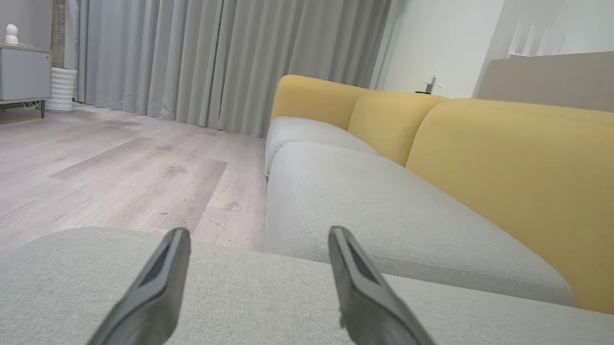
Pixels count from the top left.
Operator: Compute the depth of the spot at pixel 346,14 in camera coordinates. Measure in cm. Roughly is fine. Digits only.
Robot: 360
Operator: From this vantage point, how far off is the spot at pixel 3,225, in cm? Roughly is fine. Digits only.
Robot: 95
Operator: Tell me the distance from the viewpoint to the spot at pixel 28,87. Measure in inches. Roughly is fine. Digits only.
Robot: 85
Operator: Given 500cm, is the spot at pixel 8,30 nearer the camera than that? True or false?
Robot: True.
